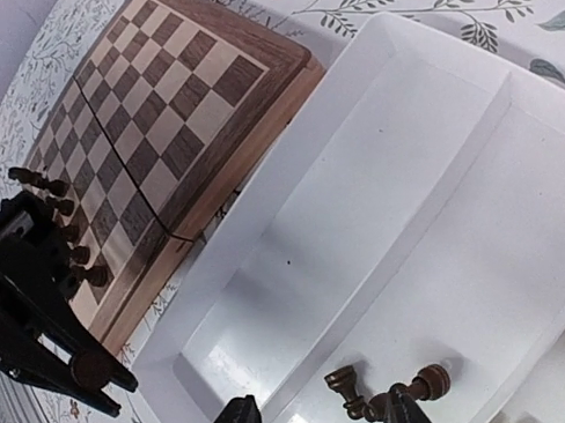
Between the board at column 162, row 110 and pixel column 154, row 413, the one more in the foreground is pixel column 154, row 413.
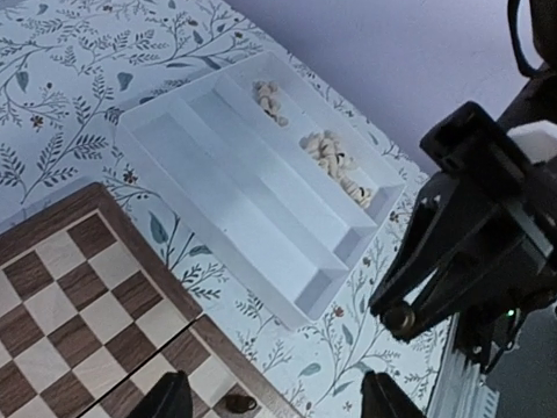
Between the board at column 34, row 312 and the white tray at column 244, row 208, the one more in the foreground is the board.
